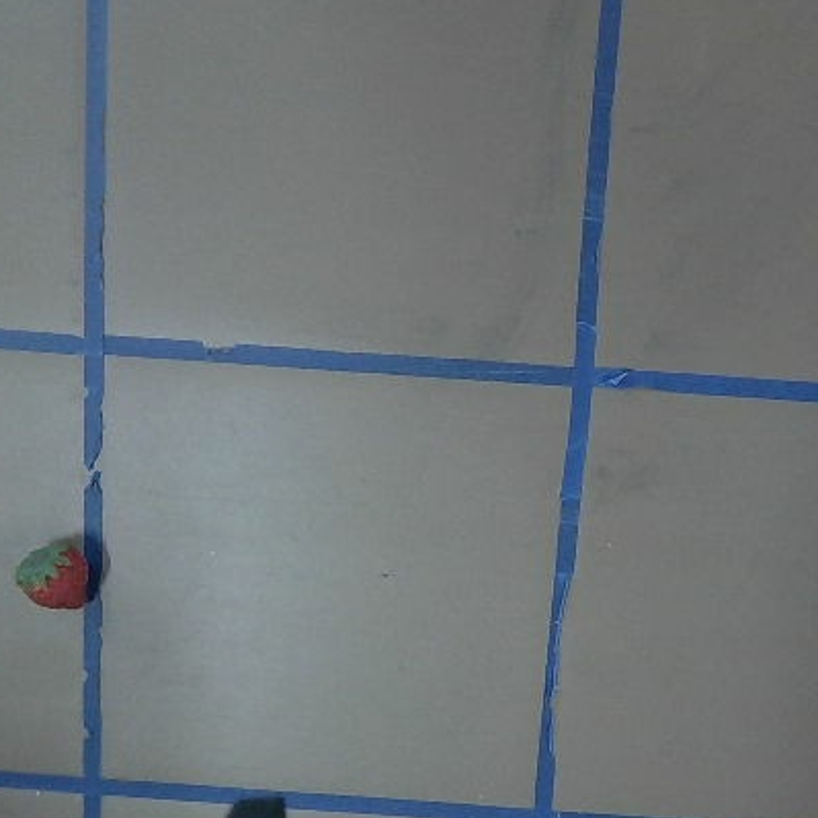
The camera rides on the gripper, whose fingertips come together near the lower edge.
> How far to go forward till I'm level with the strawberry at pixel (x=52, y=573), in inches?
About 11.9 inches.
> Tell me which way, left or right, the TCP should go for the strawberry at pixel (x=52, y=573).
Should be left.
